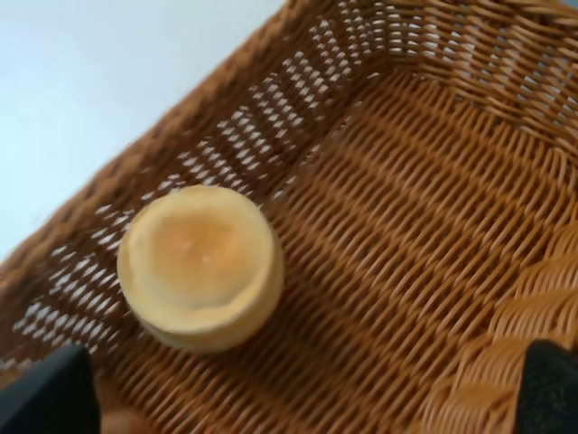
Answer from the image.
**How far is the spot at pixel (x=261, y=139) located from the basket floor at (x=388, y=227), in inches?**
3.1in

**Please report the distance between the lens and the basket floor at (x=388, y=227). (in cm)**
27.3cm

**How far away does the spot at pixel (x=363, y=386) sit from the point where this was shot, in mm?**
239mm

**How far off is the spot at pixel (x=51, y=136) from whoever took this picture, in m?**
0.335m

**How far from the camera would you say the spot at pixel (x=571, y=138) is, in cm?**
26.5cm

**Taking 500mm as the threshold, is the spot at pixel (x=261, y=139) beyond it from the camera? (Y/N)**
N

